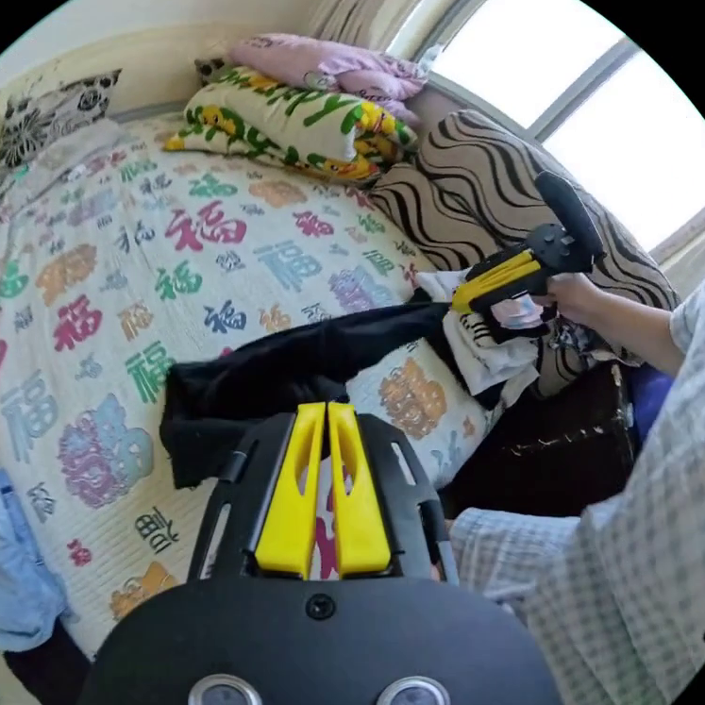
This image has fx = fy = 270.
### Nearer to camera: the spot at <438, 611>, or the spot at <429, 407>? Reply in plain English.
The spot at <438, 611> is closer.

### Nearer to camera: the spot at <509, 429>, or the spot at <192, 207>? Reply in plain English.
The spot at <192, 207> is closer.

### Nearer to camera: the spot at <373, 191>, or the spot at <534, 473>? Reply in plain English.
The spot at <534, 473> is closer.

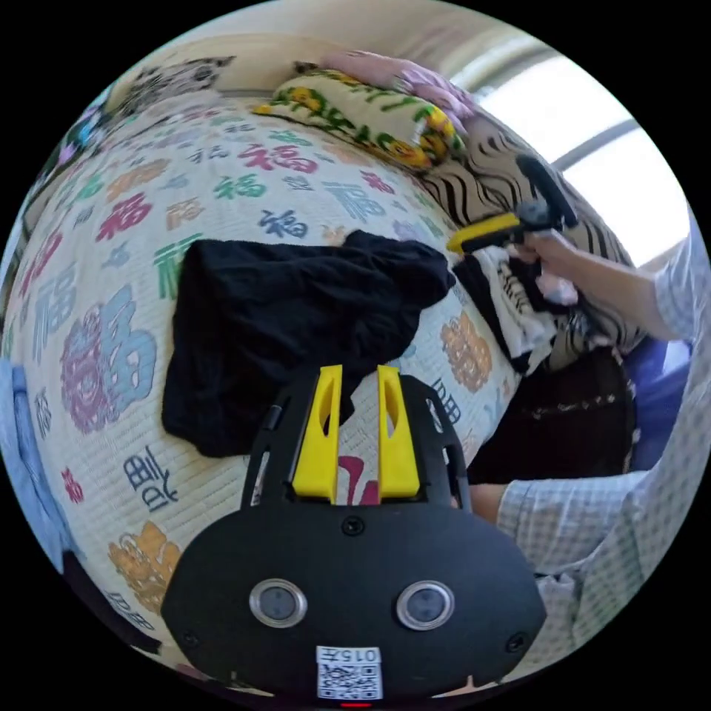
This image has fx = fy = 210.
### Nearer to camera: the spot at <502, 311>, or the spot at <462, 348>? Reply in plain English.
The spot at <462, 348> is closer.

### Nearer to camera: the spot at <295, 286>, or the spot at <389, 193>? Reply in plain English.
The spot at <295, 286> is closer.

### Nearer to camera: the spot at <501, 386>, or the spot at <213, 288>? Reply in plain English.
The spot at <213, 288> is closer.

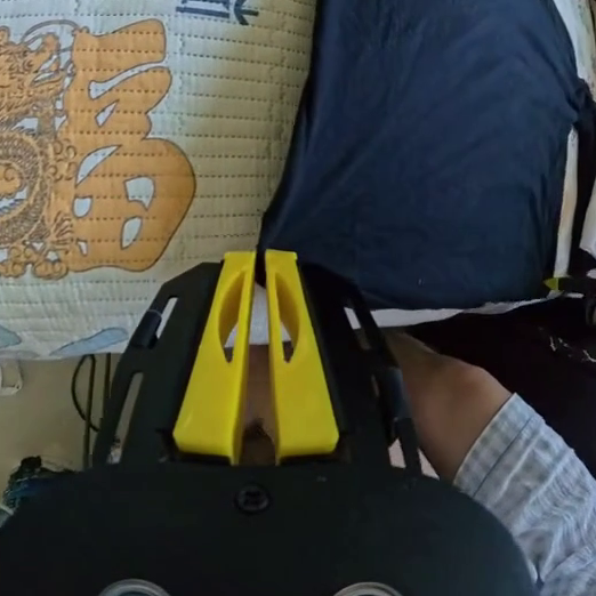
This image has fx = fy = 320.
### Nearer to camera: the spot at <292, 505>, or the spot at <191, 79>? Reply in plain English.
The spot at <292, 505> is closer.

